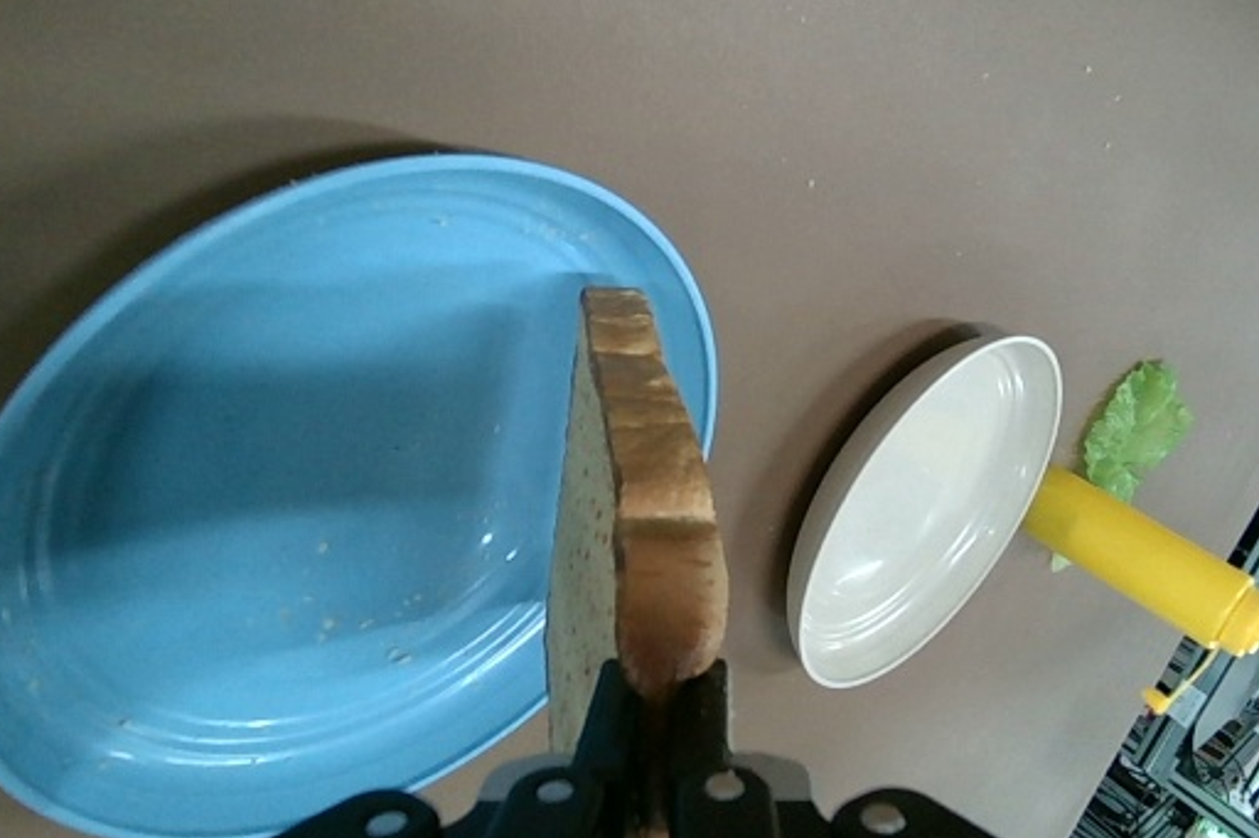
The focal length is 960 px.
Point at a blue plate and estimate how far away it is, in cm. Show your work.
Location: (249, 541)
Edges: (92, 834), (525, 163)
Apparent size = sqrt((525 - 92)**2 + (834 - 163)**2) = 799 px
Real size ~ 19.0 cm
Depth = focal length * real size / apparent size = 960 * 19.0 / 799 = 22.8 cm
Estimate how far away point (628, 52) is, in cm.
26.4
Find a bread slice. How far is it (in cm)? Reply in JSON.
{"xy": [647, 529], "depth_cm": 13.3}
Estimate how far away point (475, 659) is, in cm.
31.0
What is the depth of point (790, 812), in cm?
12.1
